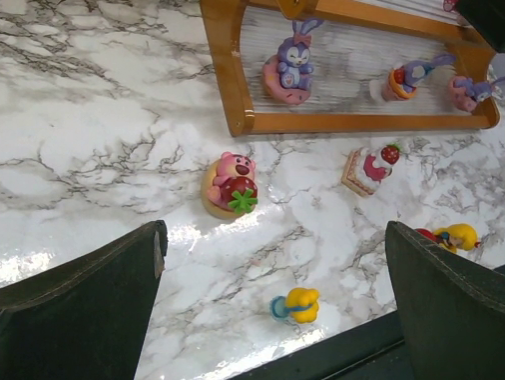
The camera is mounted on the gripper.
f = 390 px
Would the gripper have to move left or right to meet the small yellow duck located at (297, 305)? Easy: right.
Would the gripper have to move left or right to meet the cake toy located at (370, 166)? Easy: right.
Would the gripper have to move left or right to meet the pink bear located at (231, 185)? Easy: left.
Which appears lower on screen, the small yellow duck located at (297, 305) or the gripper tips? In the 2D image, the small yellow duck located at (297, 305) appears lower than the gripper tips.
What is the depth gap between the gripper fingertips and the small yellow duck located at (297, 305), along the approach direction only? That'd be 5.5 cm.
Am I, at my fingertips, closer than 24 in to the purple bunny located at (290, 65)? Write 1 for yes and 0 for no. 1
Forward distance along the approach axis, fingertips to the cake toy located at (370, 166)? About 22.1 cm, forward only.
